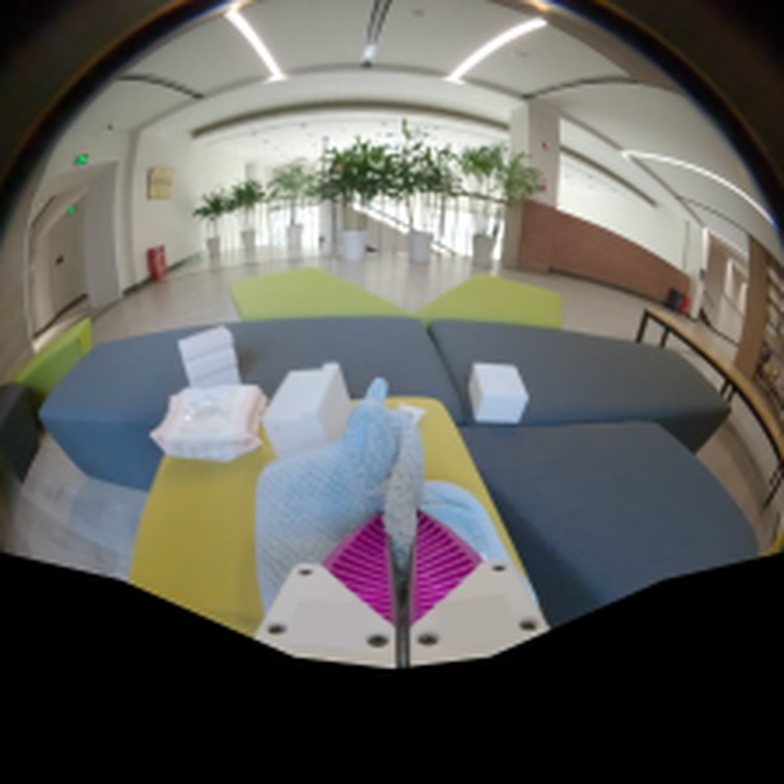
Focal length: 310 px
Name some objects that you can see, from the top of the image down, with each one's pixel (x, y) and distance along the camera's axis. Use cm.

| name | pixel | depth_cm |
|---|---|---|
| green potted plant | [355, 176] | 303.8 |
| green potted plant | [425, 176] | 318.0 |
| green potted plant | [495, 180] | 330.2 |
| green potted plant | [292, 183] | 457.7 |
| green potted plant | [250, 194] | 454.6 |
| green potted plant | [215, 204] | 445.3 |
| red fire extinguisher | [155, 257] | 342.8 |
| green ottoman | [295, 292] | 108.8 |
| green ottoman | [481, 299] | 114.4 |
| white tissue pack | [208, 358] | 48.6 |
| dark blue ottoman | [568, 376] | 64.5 |
| white box | [498, 393] | 47.8 |
| white box | [306, 411] | 31.7 |
| white tissue pack | [211, 425] | 33.5 |

